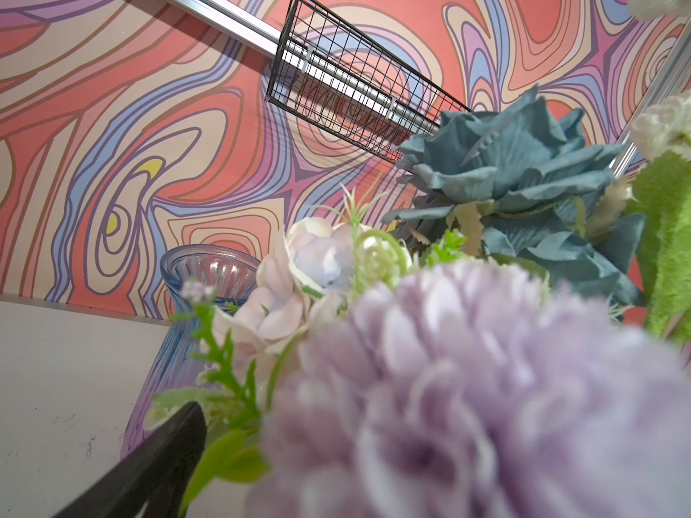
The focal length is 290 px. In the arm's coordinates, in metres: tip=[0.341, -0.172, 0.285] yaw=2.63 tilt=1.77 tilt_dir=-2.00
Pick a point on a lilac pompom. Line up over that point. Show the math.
Lilac pompom: pixel (477, 400)
Where the gripper would land: below the image
Offset right in the image ≈ 0.009 m
Offset up in the image ≈ -0.034 m (measured parallel to the ground, though from here the point appears above the landing spot)
Image right, in the arm's axes = (cos(yaw), sin(yaw)) = (cos(2.63), sin(2.63)) = (-0.872, 0.490)
Image up, in the arm's axes = (-sin(yaw), cos(yaw)) = (-0.490, -0.872)
Move = offset right × image right + offset up × image up = 0.009 × (-0.872, 0.490) + (-0.034) × (-0.490, -0.872) = (0.009, 0.034) m
Target = tip + move = (0.341, -0.172) + (0.009, 0.034) = (0.350, -0.138) m
Distance to move = √(0.009² + 0.034²) = 0.035 m
Lined up before the move (within 0.02 m)? 0.035 ≥ 0.02, so no
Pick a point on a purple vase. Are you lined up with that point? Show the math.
Purple vase: pixel (220, 266)
Where the gripper would land: below the image
Offset right in the image ≈ -0.109 m
Offset up in the image ≈ 0.214 m
Image right, in the arm's axes = (cos(yaw), sin(yaw)) = (cos(2.63), sin(2.63)) = (-0.872, 0.490)
Image up, in the arm's axes = (-sin(yaw), cos(yaw)) = (-0.490, -0.872)
Move = offset right × image right + offset up × image up = -0.109 × (-0.872, 0.490) + 0.214 × (-0.490, -0.872) = (-0.010, -0.240) m
Target = tip + move = (0.341, -0.172) + (-0.010, -0.240) = (0.331, -0.412) m
Distance to move = √((-0.010)² + (-0.240)²) = 0.240 m
Lined up (within 0.02 m)? 0.240 ≥ 0.02, so no
